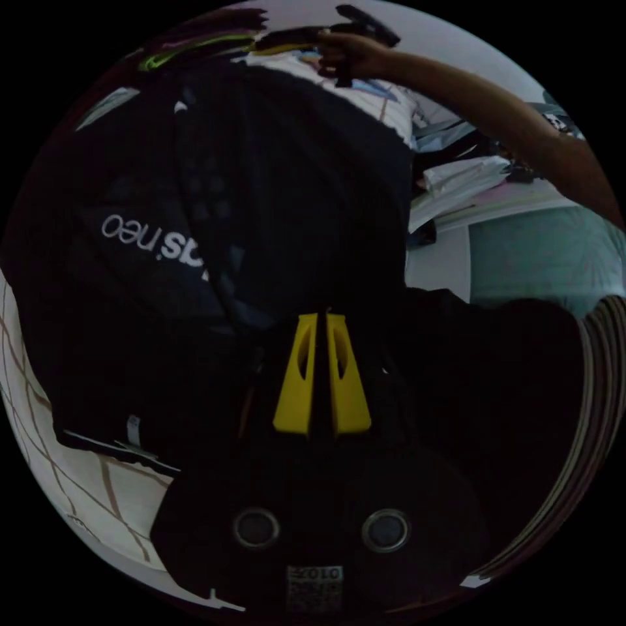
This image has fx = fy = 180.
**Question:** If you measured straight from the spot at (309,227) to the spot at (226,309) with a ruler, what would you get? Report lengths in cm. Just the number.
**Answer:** 15.7

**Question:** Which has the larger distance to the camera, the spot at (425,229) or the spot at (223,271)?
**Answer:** spot at (425,229)

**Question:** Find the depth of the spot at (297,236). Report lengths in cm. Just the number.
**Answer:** 23.5

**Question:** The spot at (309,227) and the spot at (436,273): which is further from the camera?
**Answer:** spot at (436,273)

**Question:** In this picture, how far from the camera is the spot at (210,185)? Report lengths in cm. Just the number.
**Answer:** 17.4

